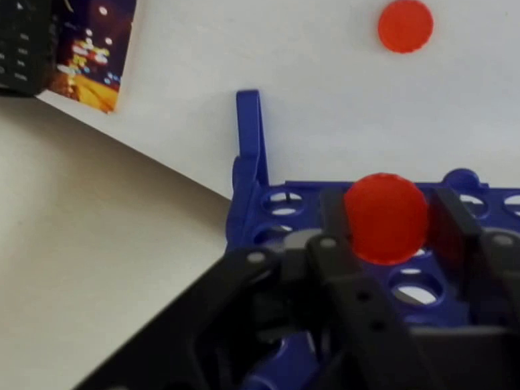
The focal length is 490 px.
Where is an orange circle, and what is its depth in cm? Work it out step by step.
Location: (407, 23)
Edges: (378, 25), (433, 25)
Size in the image = 433 - 378 = 55 px
Real size ≈ 3.2 cm
Distance = focal length * real size / size in the image = 490 * 3.2 / 55 = 28.5 cm
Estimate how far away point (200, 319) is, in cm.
9.6
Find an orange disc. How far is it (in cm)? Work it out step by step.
Location: (386, 202)
Edges: (380, 173), (396, 263)
Size in the image = sqrt((396 - 380)^2 + (263 - 173)^2) = 91 px
Real size ≈ 3.0 cm
Distance = focal length * real size / size in the image = 490 * 3.0 / 91 = 16.2 cm
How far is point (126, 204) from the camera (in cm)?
37.7
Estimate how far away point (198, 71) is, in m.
0.31
